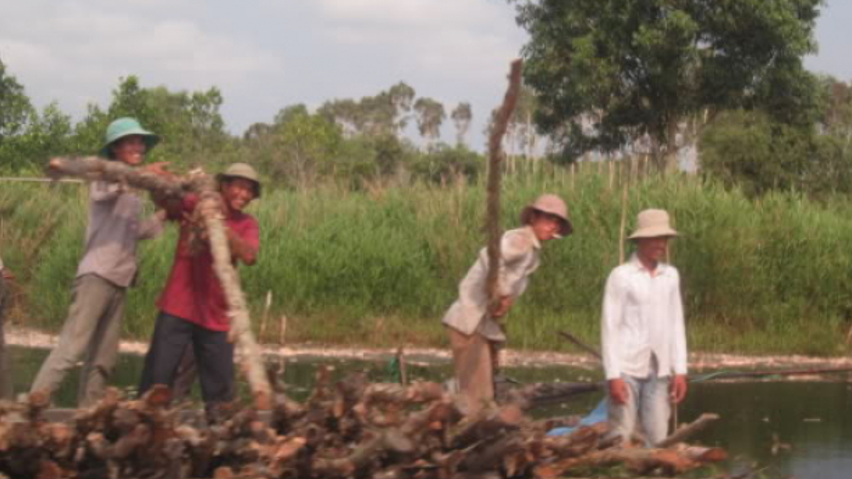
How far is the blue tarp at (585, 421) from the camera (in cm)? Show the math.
Opposite edges: (549, 435), (608, 399)
Real span ≈ 39.7 cm
Span in pixels = sqrt((608 - 549)^2 + (435 - 399)^2) = 69 px
Focal length ≈ 1220 px
Distance = focal length * real span / span in pixels = 1220 * 39.7 / 69 = 701.9 cm
